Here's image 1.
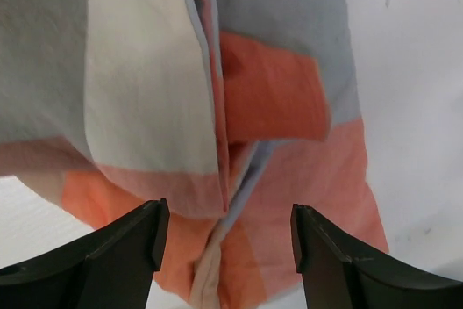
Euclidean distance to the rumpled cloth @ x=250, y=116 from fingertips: 4.7 centimetres.
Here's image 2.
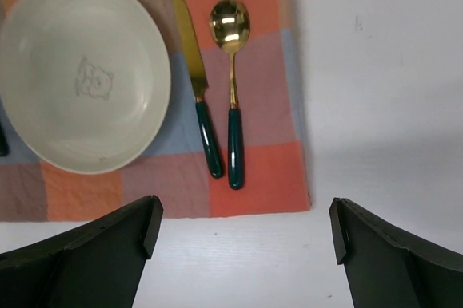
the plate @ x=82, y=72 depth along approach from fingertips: 21.4 centimetres.
